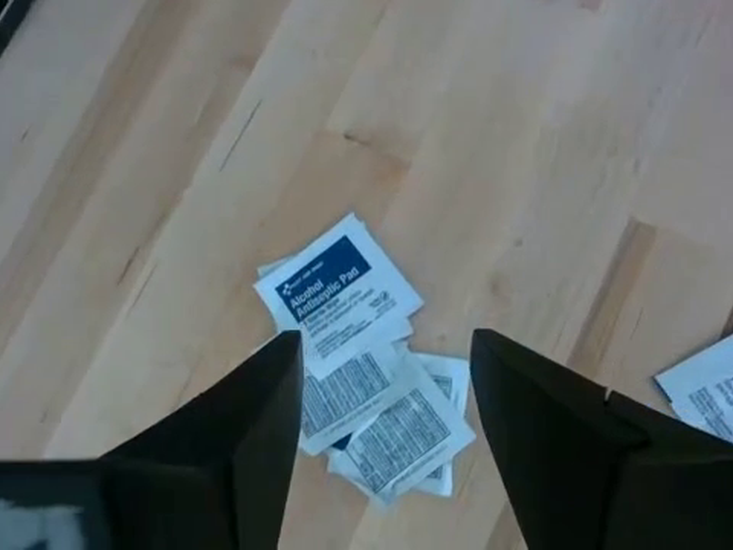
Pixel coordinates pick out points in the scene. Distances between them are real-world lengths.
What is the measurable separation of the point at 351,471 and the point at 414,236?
0.311 feet

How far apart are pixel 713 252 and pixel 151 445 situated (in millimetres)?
203

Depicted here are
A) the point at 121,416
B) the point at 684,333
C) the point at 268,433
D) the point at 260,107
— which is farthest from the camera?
the point at 260,107

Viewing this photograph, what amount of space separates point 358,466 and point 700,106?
7.64 inches

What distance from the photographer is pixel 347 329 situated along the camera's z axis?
19.6cm

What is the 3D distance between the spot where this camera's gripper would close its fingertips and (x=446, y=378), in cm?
8.7

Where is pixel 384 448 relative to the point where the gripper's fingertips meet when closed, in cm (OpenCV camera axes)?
(-0.1, 4.6, 7.7)

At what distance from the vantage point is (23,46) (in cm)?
25.8

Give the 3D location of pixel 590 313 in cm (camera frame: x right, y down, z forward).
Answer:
(8.4, 1.5, 19.0)

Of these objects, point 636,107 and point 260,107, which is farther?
point 260,107

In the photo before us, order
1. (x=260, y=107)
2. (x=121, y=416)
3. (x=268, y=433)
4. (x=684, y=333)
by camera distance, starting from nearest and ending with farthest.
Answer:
(x=268, y=433) < (x=684, y=333) < (x=121, y=416) < (x=260, y=107)

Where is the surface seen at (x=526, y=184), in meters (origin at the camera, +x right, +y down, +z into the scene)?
(0.064, -0.037, 0.204)

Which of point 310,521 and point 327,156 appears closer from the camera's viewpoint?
point 310,521

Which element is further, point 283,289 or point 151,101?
point 151,101

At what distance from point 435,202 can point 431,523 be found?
12.3cm

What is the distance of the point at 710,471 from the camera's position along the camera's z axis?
47 mm

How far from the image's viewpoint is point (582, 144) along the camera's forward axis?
0.667ft

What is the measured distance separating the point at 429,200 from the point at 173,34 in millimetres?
156

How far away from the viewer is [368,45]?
22.7 cm

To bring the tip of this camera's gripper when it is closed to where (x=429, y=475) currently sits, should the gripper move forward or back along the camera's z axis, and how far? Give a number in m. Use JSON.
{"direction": "forward", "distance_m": 0.075}

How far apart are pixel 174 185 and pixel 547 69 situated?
172mm

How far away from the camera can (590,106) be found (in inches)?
8.12

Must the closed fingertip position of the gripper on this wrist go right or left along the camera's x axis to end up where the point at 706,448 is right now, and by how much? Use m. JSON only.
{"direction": "right", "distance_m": 0.033}

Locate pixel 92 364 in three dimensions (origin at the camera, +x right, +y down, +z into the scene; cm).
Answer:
(-12.1, 3.9, 21.5)

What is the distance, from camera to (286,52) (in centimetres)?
23.3

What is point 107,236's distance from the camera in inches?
8.93

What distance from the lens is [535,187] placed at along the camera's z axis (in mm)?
203
